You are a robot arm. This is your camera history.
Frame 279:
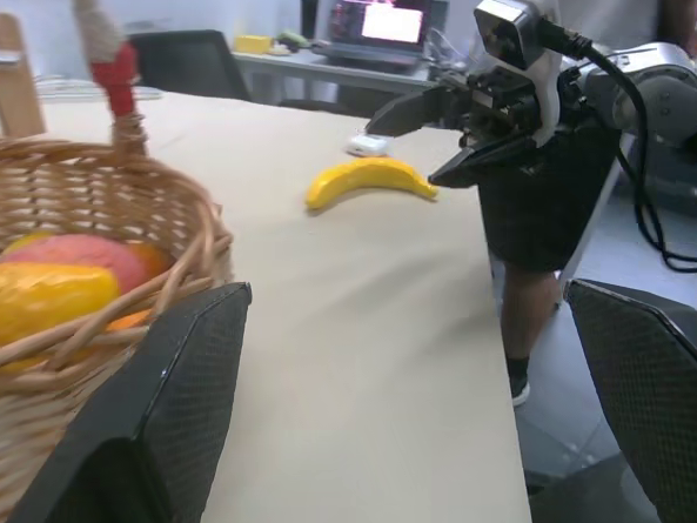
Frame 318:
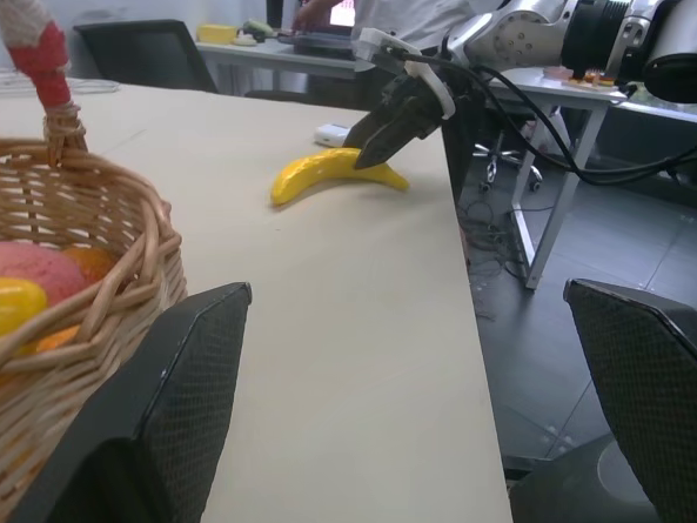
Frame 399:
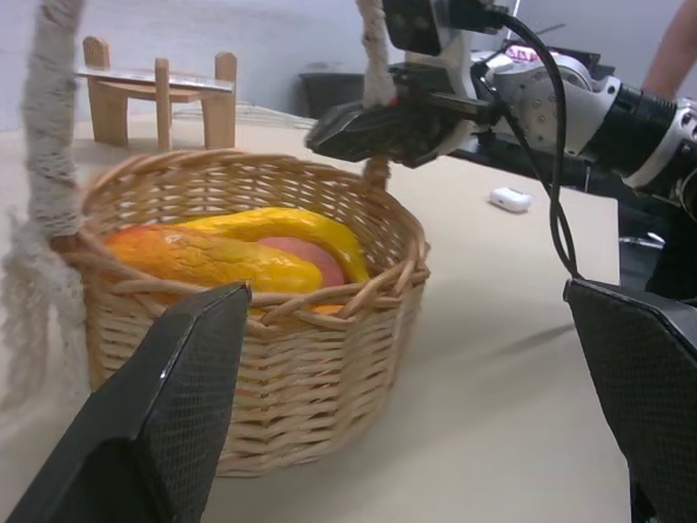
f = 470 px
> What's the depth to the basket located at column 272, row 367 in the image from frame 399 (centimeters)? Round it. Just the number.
19
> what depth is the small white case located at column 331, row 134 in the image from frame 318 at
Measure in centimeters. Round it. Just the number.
60
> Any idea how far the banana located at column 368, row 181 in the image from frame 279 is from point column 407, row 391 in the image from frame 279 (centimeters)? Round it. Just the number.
29
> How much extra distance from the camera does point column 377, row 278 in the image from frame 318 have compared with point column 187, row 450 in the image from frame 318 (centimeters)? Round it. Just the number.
29
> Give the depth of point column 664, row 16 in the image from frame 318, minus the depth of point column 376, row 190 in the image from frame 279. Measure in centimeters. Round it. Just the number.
-21
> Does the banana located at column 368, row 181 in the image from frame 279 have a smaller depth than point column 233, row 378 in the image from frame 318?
No
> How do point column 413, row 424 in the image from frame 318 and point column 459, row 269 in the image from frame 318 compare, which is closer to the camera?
point column 413, row 424 in the image from frame 318
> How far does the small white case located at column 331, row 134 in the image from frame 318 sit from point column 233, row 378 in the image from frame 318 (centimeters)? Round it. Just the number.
54
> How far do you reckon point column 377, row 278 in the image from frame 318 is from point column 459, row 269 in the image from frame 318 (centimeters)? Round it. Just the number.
7
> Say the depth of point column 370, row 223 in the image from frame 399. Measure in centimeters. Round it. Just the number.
32
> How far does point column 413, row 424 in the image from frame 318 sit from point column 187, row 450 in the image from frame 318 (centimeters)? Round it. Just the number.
19
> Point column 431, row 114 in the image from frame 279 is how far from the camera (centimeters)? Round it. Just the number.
34
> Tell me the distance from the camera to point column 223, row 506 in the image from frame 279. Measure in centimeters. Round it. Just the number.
20
